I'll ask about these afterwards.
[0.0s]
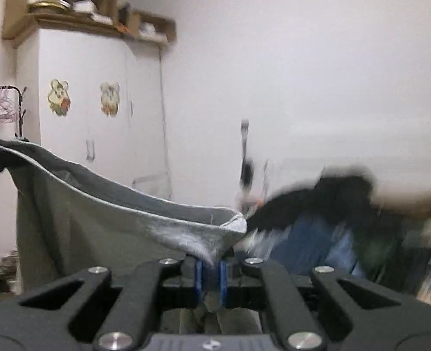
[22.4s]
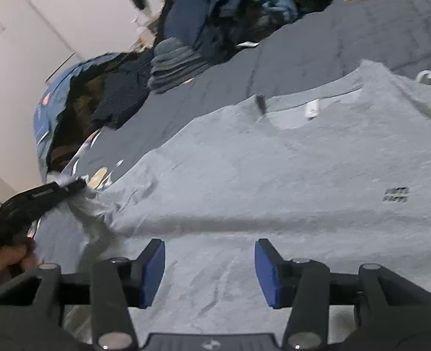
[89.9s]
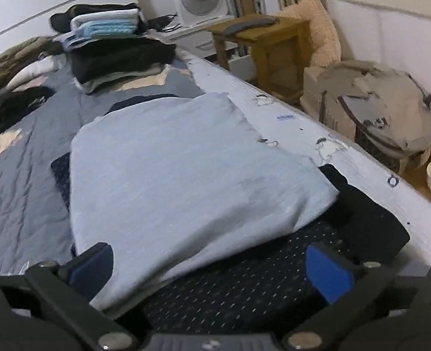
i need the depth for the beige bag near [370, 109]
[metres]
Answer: 0.76 metres
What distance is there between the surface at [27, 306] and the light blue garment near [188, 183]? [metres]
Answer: 0.26 metres
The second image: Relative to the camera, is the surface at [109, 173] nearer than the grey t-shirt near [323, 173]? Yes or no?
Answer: No
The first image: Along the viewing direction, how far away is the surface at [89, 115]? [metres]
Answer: 2.16 metres
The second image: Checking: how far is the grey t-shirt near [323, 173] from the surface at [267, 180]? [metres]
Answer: 0.06 metres
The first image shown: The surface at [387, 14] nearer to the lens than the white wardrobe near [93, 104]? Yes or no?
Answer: Yes
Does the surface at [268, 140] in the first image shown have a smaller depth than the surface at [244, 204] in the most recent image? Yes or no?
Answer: No
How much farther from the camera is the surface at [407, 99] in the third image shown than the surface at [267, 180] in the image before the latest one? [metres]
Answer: 0.40 metres
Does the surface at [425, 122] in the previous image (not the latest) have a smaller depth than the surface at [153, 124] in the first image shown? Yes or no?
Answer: Yes
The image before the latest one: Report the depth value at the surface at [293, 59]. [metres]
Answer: 0.51 metres
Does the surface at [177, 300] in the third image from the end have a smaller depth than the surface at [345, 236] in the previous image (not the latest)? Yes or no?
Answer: Yes
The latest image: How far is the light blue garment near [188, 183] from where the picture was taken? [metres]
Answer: 0.33 metres
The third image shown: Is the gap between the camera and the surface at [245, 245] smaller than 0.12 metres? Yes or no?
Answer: No
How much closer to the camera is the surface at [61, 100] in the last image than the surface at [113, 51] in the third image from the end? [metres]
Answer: 1.36 metres
